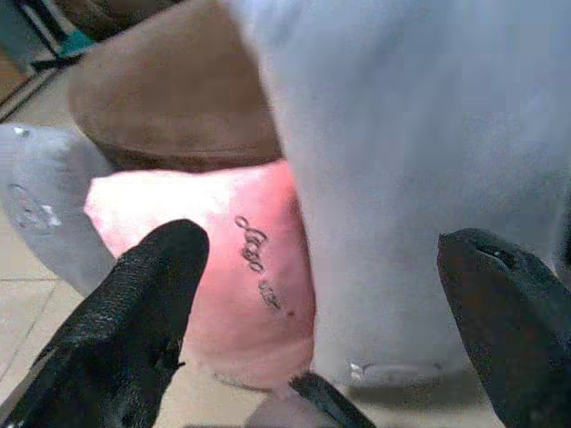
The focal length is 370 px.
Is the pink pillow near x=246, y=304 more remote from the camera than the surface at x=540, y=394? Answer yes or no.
Yes

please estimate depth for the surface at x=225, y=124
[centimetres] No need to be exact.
About 34 cm

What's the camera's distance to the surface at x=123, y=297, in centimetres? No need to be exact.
About 6 cm

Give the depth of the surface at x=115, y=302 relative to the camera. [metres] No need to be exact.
About 0.06 m

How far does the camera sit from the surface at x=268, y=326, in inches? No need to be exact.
About 14 in

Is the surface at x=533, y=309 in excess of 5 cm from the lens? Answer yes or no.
Yes

